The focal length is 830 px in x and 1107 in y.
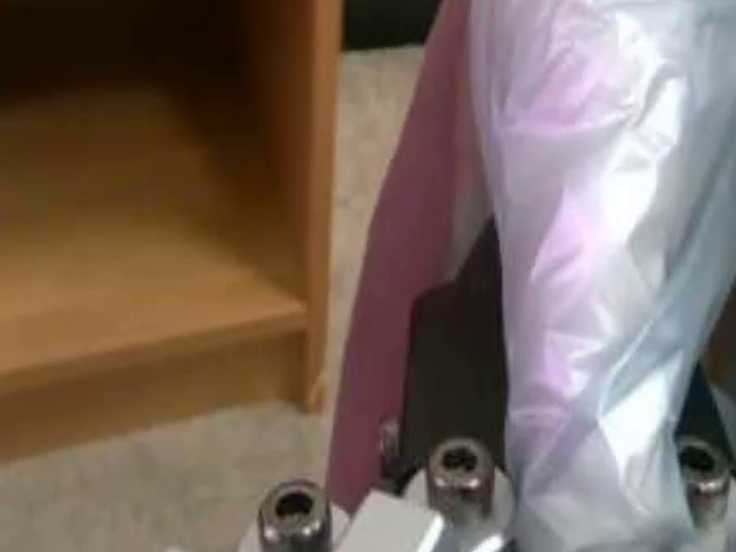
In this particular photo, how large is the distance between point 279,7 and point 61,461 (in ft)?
0.766

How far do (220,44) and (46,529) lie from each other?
29.5 cm

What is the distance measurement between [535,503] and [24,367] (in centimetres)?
41.3

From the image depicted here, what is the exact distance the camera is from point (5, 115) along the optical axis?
1.881 feet

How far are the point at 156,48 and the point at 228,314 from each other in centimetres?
22.0

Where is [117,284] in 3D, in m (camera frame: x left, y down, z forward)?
(0.142, 0.003, 0.494)

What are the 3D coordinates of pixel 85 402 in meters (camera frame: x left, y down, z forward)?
(0.158, 0.053, 0.490)

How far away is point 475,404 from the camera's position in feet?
0.359

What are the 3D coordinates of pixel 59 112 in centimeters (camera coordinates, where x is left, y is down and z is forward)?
(20.5, -8.3, 58.0)

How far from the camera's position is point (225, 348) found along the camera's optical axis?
0.498 meters

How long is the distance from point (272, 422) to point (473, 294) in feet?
1.345

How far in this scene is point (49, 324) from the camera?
0.474m

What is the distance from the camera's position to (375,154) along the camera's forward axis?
705 mm

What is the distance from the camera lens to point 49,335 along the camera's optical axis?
0.469 meters

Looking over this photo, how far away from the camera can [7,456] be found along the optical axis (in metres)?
0.495

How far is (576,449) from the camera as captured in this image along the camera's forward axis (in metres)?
0.094

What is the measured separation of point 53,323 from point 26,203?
83 millimetres

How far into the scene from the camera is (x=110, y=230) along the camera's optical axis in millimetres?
518
